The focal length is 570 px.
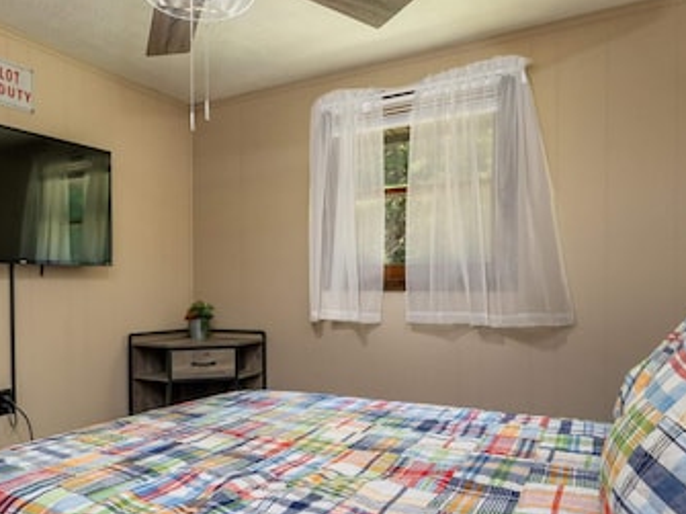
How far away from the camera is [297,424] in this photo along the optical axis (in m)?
1.75

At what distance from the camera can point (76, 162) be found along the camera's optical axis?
9.32 ft

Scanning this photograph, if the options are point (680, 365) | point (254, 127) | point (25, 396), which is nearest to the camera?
point (680, 365)

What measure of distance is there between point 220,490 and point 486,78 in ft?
8.12

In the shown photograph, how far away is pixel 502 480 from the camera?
4.30ft

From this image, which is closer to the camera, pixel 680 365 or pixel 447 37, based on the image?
pixel 680 365

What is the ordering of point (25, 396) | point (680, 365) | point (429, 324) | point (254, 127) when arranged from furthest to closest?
1. point (254, 127)
2. point (429, 324)
3. point (25, 396)
4. point (680, 365)

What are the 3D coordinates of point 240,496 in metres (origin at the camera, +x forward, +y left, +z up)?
(1.13, 0.21, -0.50)

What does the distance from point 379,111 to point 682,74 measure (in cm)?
133

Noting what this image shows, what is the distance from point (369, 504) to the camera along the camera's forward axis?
44.7 inches

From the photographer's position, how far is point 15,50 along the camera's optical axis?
105 inches

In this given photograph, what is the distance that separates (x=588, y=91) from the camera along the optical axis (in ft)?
9.53

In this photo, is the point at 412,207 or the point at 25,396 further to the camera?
the point at 412,207

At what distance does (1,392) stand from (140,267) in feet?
3.72

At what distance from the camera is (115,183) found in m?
3.22

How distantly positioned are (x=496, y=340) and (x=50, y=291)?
228 centimetres

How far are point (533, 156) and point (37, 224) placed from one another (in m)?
2.38

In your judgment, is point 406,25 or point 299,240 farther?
point 299,240

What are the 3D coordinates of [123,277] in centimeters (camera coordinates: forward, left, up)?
(325, 131, -12)

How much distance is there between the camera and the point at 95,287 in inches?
120

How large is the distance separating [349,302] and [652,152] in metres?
1.56

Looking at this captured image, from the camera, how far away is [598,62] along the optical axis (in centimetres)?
289

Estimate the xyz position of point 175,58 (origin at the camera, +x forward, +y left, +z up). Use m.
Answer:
(3.10, 0.92, 1.06)
